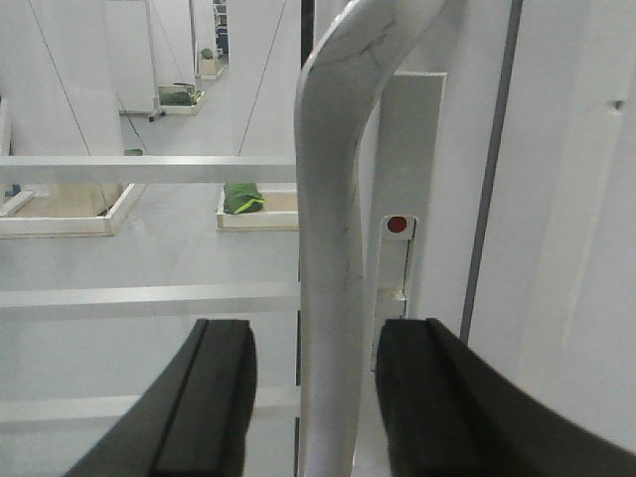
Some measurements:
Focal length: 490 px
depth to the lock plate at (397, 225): 9.5 inches
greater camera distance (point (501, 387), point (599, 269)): point (599, 269)
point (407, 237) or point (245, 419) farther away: point (407, 237)
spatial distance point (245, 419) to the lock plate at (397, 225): 6.3 inches
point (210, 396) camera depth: 3.4 inches
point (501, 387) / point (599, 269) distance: 8.4 inches
